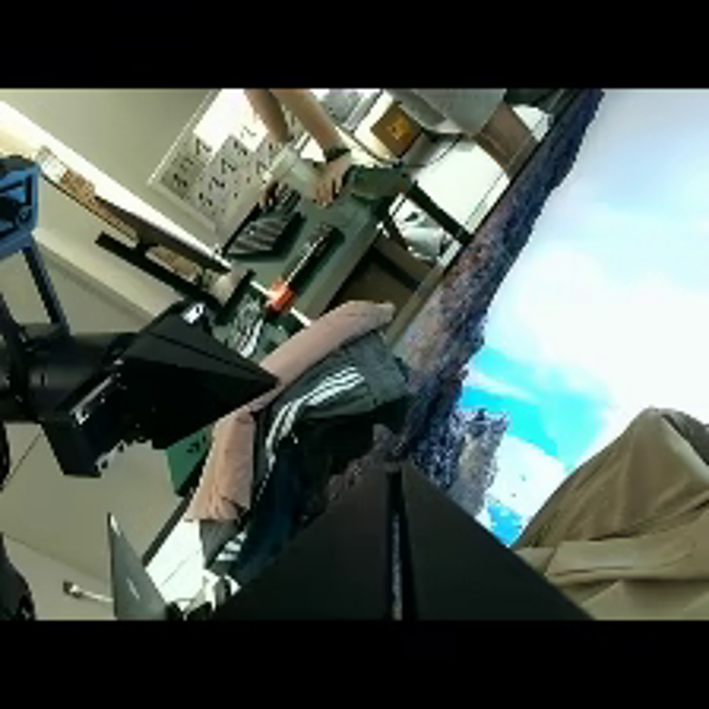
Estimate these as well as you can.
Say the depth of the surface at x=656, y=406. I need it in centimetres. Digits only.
69.9

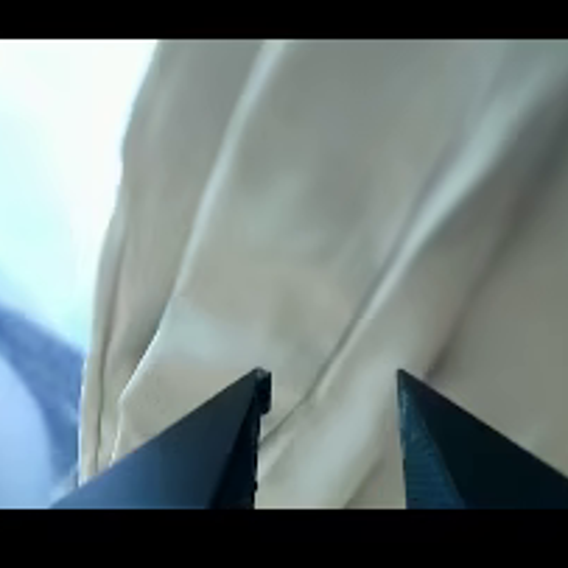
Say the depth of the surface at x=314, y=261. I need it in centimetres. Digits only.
25.6

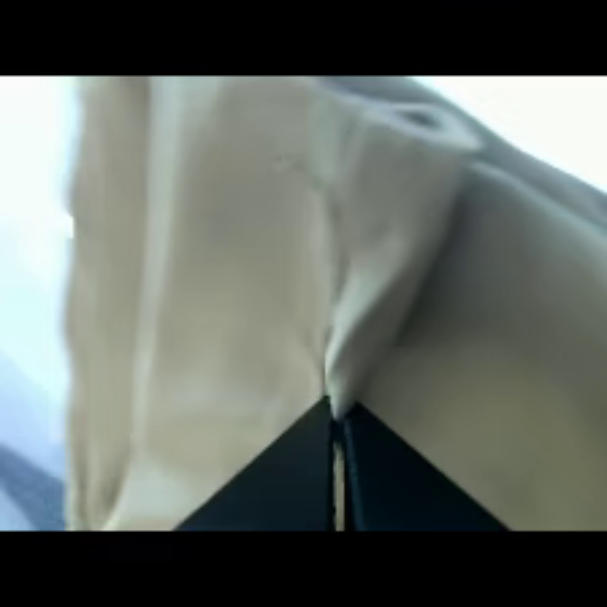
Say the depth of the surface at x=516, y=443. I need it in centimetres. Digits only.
18.8

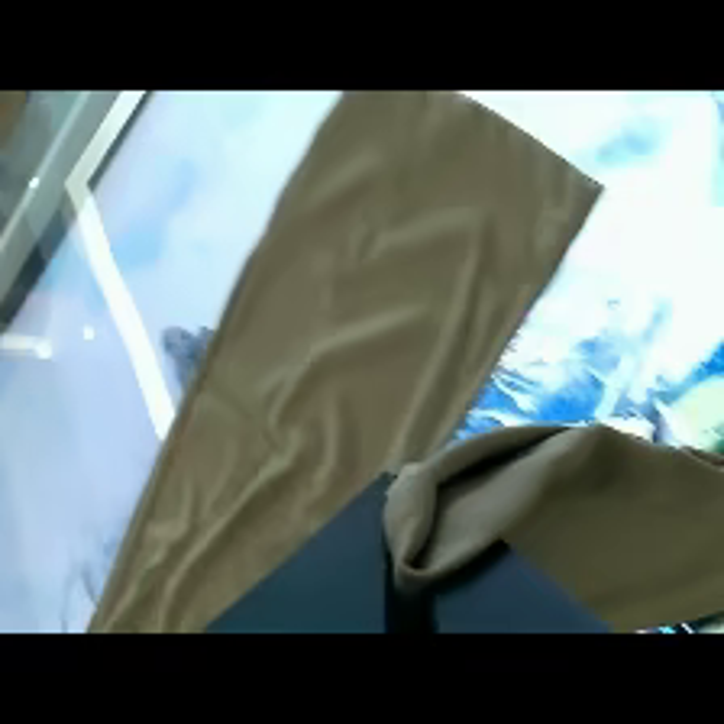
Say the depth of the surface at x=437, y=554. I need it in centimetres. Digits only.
12.3

